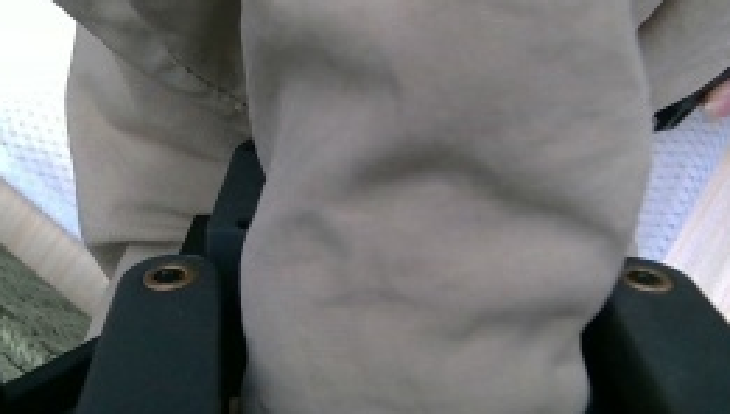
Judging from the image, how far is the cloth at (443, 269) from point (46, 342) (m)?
0.172m.
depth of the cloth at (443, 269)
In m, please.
0.063m.
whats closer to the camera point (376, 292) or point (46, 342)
Point (376, 292).
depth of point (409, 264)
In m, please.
0.063m.
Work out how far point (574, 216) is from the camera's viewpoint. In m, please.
0.064m.
